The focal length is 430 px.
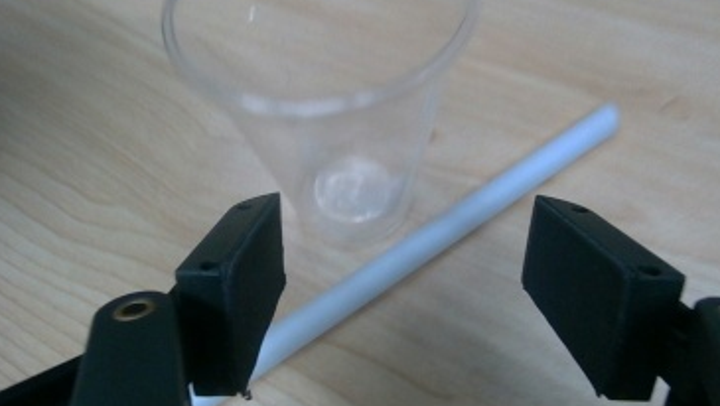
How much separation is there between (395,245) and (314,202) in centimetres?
3.5

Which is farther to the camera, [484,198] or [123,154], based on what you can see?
[123,154]

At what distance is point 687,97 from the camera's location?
188 millimetres

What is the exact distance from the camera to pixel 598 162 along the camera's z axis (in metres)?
0.177

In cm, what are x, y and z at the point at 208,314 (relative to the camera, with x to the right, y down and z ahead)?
(-2.5, 1.8, 6.9)

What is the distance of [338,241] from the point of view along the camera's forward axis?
0.170m

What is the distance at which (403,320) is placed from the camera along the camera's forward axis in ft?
0.507

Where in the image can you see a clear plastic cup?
[326,99]

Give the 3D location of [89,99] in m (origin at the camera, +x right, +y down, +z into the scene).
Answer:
(-0.135, -0.052, 0.213)

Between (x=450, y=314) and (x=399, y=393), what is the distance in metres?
0.033

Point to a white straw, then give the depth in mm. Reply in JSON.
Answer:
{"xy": [438, 237], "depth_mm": 160}

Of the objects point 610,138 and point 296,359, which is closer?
point 296,359

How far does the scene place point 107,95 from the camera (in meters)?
0.214

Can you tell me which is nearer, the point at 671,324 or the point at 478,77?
the point at 671,324

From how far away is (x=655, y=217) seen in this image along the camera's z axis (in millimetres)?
165

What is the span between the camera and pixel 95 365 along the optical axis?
56mm

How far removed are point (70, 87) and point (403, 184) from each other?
18.0 centimetres

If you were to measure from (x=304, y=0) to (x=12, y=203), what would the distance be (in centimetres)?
17.2

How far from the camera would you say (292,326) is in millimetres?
148
